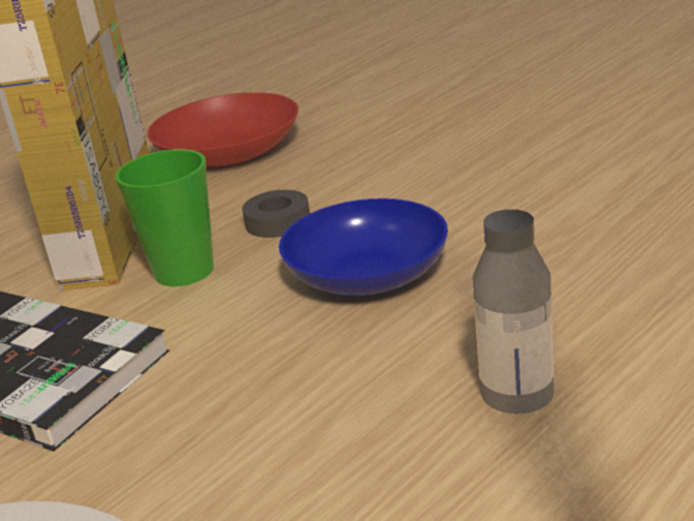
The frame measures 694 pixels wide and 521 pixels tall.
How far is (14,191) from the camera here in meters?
1.082

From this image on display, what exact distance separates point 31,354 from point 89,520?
206 mm

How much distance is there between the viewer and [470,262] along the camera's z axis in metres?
0.821

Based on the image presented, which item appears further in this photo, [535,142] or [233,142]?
[233,142]

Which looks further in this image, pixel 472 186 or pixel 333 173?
pixel 333 173

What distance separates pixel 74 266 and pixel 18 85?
0.544 feet

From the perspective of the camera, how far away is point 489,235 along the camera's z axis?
59.8 cm

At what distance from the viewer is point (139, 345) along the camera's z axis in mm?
732

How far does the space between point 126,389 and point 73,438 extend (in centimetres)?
6.0

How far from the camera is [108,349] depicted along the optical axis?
2.403 ft

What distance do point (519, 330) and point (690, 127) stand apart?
19.34 inches

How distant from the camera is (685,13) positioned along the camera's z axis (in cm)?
132.9

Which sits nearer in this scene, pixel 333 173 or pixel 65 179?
pixel 65 179

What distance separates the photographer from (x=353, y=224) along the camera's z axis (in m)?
0.868

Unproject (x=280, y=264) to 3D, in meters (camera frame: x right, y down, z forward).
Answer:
(-0.058, 0.003, 0.859)

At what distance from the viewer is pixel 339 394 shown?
0.683 m

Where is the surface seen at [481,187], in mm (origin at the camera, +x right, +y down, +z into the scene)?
(128, -69, 943)
